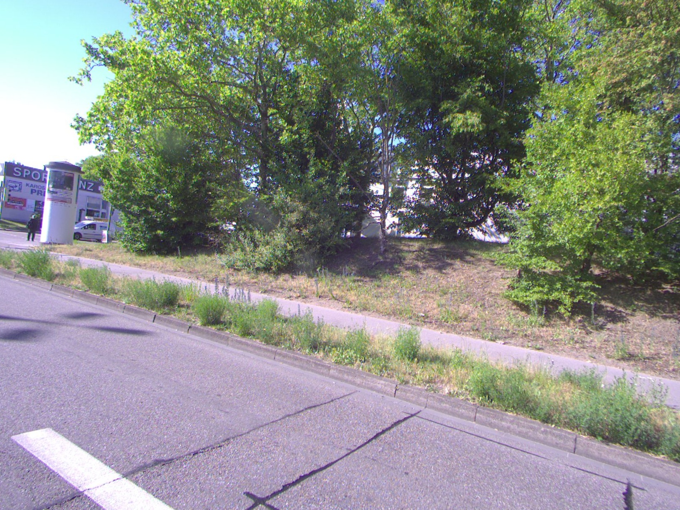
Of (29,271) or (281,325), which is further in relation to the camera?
(29,271)

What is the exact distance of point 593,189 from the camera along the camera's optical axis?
8252mm

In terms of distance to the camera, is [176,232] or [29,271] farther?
[176,232]

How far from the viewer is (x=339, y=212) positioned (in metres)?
15.1

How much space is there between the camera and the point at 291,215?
14.1m

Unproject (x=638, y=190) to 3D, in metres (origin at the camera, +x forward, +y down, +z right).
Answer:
(8.67, -1.31, 6.30)

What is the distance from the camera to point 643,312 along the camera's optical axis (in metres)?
9.18

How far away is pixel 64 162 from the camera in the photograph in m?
21.8

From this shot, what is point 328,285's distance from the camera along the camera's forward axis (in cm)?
1244

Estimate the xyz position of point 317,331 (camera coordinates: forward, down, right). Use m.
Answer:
(7.43, 1.31, -0.40)

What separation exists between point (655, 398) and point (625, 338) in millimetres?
2849

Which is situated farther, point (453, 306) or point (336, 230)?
point (336, 230)

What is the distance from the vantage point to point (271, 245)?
13.5m

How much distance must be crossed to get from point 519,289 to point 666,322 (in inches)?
119

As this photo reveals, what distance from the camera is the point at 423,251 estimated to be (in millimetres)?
14378

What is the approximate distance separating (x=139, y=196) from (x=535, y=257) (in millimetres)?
14740

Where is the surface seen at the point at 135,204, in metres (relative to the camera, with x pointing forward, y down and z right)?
(17.26, -1.96, -8.22)

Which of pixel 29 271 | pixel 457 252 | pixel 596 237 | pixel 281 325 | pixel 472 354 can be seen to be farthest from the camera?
pixel 457 252

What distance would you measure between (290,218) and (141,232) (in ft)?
23.9

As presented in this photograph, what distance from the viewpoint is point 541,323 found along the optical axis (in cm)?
921

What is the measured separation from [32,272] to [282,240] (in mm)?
6643

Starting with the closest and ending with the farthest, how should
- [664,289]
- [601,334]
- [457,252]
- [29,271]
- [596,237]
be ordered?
1. [601,334]
2. [596,237]
3. [664,289]
4. [29,271]
5. [457,252]

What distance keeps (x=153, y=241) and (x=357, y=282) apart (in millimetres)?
9668
